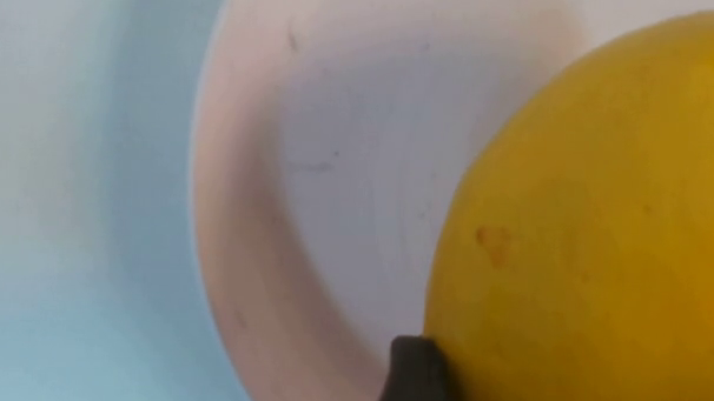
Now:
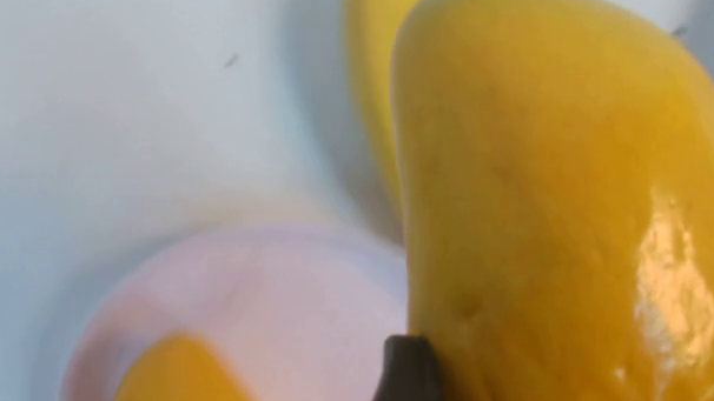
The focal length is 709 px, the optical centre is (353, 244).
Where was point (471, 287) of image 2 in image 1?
moved
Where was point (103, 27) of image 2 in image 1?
out of view
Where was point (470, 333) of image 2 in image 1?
moved
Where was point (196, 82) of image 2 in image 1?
out of view
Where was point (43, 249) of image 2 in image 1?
out of view
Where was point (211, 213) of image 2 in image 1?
out of view
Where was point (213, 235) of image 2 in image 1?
out of view
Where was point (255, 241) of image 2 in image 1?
out of view
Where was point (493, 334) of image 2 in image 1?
moved
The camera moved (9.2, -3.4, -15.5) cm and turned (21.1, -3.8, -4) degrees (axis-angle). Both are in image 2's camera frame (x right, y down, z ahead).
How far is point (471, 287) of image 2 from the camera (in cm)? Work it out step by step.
Same point in image 1: it moved, so can't triangulate
Depth ≈ 10.1 cm
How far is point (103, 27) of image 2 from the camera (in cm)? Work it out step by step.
Same point in image 1: out of view, so can't triangulate
Depth ≈ 31.4 cm
